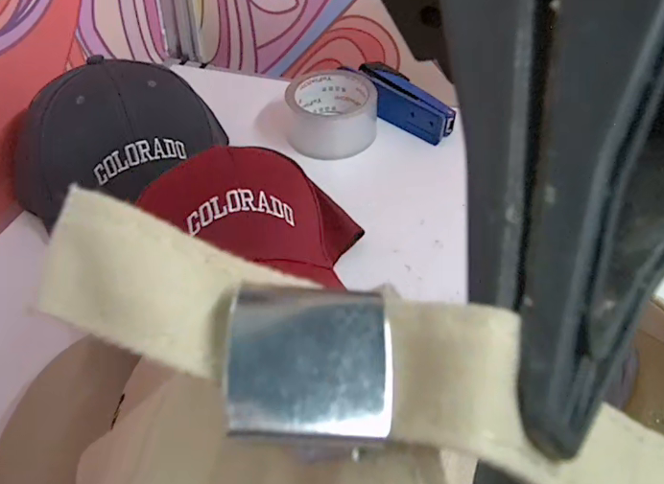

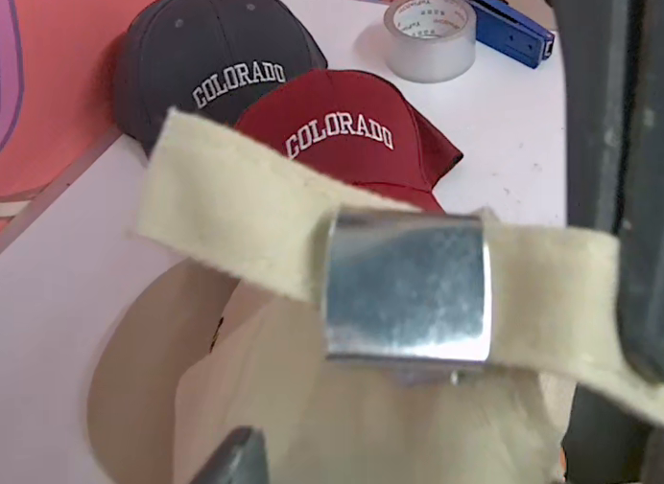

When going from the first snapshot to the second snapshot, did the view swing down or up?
Down.
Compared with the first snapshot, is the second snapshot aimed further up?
No.
